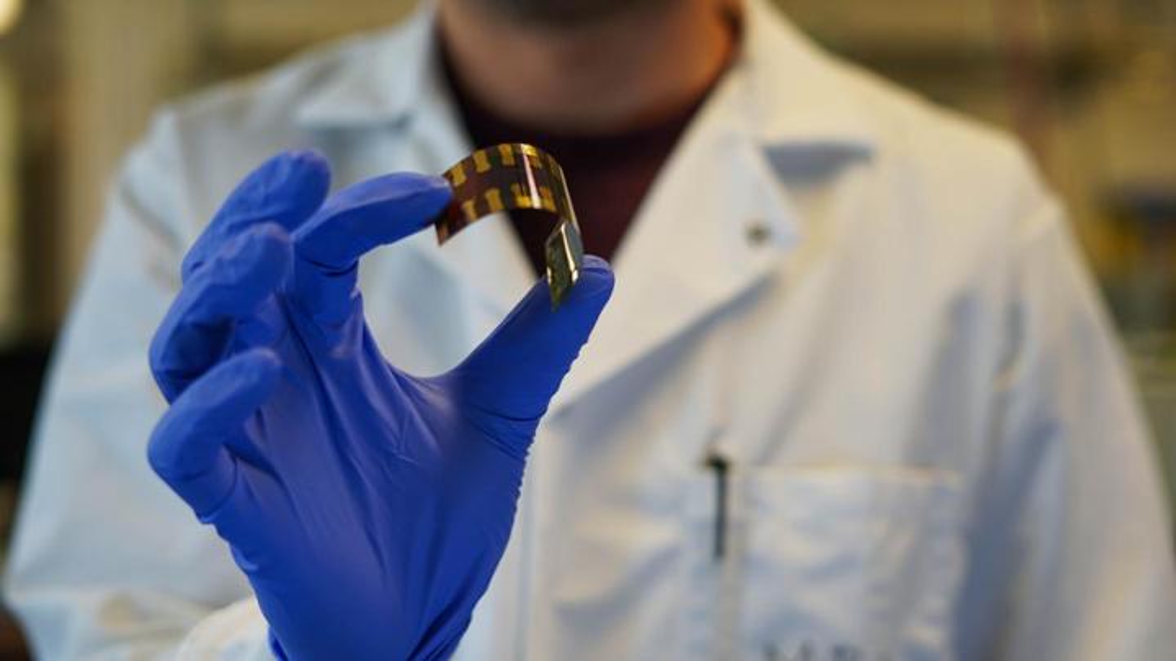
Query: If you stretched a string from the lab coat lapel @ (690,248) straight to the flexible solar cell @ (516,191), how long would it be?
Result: The distance is about 31 cm.
